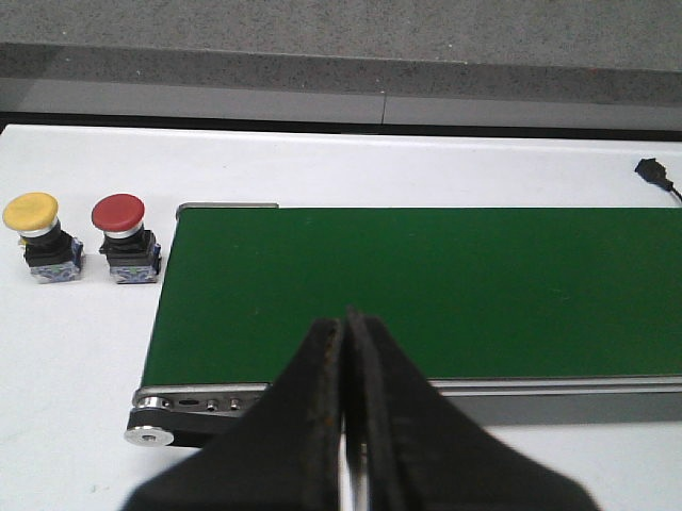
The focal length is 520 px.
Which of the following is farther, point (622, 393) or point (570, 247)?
point (570, 247)

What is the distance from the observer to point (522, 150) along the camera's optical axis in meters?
0.591

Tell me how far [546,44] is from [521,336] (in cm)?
35.8

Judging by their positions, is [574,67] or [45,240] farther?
[574,67]

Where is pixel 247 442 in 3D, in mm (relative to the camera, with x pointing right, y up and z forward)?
(-12, -28, 69)

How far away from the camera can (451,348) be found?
340mm

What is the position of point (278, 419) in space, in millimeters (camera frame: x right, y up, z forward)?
(-9, -27, 75)

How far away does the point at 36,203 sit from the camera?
1.305ft

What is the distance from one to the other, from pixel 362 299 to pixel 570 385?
0.143 metres

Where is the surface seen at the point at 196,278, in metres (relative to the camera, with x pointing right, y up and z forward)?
(-0.102, -0.033, 0.368)

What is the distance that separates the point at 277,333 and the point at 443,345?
0.356ft

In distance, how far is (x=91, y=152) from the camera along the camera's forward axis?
55.3 cm

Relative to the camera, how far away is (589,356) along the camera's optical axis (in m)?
0.341

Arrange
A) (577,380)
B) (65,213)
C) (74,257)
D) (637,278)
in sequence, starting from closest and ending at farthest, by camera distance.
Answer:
(577,380)
(637,278)
(74,257)
(65,213)

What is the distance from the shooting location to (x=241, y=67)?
53.4cm

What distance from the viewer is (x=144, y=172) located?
53.7cm

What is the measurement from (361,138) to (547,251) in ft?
0.868

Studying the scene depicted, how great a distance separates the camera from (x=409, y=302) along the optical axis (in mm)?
363

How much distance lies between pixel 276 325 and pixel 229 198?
0.210 metres

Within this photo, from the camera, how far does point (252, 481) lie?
0.198 feet

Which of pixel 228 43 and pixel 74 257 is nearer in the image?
pixel 74 257

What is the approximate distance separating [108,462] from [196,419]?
0.092 m

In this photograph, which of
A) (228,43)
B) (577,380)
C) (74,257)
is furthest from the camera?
(228,43)
